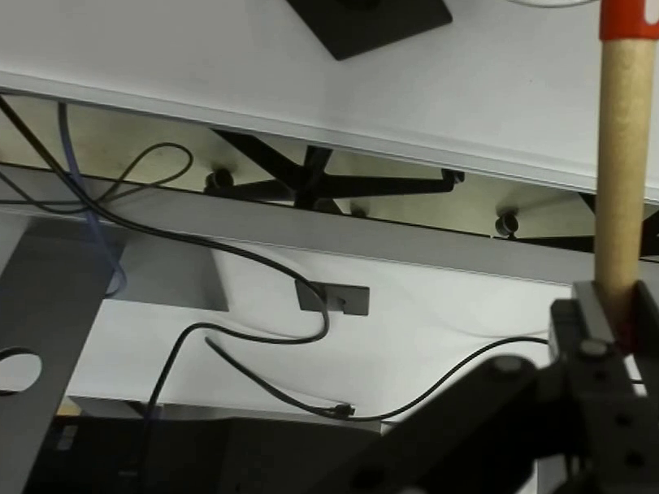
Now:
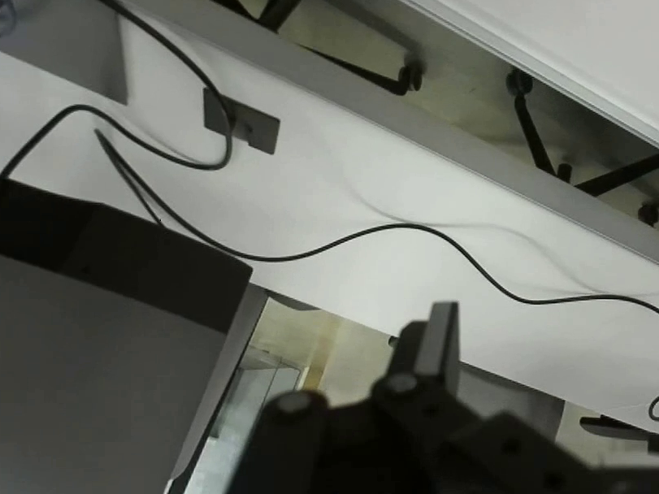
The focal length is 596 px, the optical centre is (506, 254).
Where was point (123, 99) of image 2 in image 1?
[224, 307]
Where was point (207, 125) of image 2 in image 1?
[303, 308]
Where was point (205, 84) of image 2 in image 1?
[295, 278]
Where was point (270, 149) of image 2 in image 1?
[364, 312]
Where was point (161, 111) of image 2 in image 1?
[260, 308]
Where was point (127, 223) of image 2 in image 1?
[264, 427]
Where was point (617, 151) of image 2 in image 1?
out of view
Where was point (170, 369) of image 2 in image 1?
out of view
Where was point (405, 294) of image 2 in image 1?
hidden
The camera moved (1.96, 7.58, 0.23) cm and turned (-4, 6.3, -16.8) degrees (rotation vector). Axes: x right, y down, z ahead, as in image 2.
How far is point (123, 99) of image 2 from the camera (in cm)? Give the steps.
Match in image 1: (224, 307)
Lens distortion: small
Without the rotation = (224, 307) rotated by (4, -6.3, 16.8) degrees = (142, 169)
Shift in y = 169 - 99 = 70 px
Pixels from centre = 169 - 254 = -85 px
Depth = (focal length * move down - pixels from centre * move ahead) / shift = (596 * 7.58 - (-85) * 0.23) / 70 = (4517.68 - (-19.55)) / 70 = 4537.23 / 70 = 64.8 cm
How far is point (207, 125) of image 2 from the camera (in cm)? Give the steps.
Match in image 1: (303, 308)
Lens distortion: small
Without the rotation = (303, 308) rotated by (4, -6.3, 16.8) degrees = (226, 195)
Shift in y = 195 - 125 = 70 px
Pixels from centre = 195 - 254 = -59 px
Depth = (focal length * move down - pixels from centre * move ahead) / shift = (596 * 7.58 - (-59) * 0.23) / 70 = (4517.68 - (-13.57)) / 70 = 4531.25 / 70 = 64.7 cm
